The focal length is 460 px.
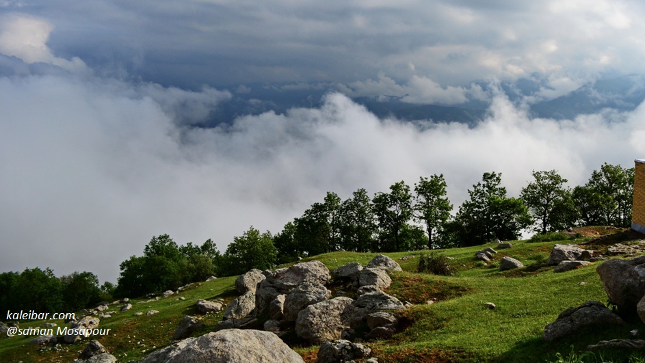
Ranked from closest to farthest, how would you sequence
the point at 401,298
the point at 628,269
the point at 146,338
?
the point at 628,269, the point at 401,298, the point at 146,338

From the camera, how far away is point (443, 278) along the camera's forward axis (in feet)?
109

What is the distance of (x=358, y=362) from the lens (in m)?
17.9

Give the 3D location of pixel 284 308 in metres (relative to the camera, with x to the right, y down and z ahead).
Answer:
(-2.28, 7.71, 27.97)

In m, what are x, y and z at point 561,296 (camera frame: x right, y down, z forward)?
(12.90, 6.21, 24.85)

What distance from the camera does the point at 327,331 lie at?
79.8 ft

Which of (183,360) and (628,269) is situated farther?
(628,269)

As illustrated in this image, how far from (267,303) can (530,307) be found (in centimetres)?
1629

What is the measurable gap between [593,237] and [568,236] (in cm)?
317

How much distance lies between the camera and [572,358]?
1326 cm

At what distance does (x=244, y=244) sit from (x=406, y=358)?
6376 cm

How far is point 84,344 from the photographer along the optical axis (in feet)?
125

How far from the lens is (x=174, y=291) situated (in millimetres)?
67293

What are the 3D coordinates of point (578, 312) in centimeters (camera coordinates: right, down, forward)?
(957, 490, 1724)

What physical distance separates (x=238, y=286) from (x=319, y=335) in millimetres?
24159

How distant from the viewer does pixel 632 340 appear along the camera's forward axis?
1394 centimetres

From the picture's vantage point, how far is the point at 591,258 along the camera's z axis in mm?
36446

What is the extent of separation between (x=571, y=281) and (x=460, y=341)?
13242 mm

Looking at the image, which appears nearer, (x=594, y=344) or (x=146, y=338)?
(x=594, y=344)

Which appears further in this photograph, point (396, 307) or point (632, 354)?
point (396, 307)

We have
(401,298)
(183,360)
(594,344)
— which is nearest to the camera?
(183,360)

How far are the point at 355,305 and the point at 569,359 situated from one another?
13.5m

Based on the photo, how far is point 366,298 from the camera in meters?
25.7
